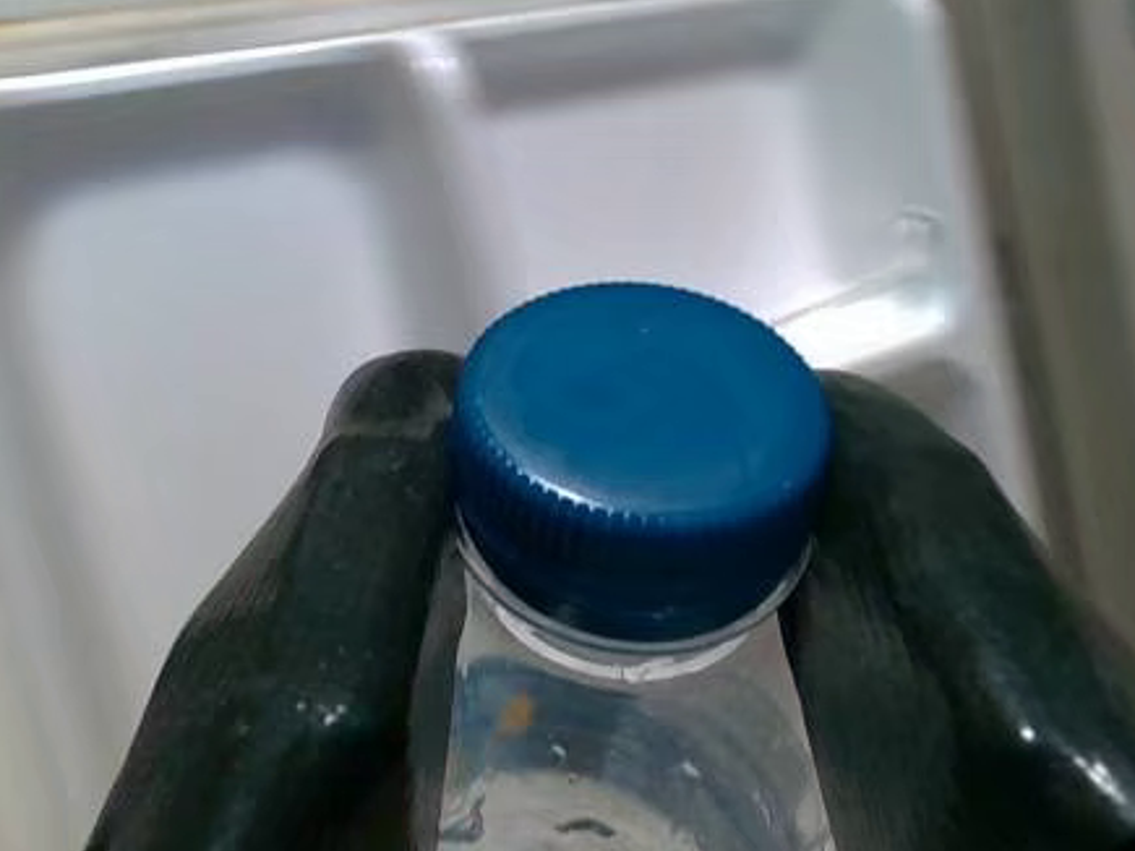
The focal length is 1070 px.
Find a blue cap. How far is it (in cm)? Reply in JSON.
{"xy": [640, 432], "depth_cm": 7.5}
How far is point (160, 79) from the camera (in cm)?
27.4
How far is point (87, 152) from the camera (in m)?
0.278
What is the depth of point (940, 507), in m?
0.069
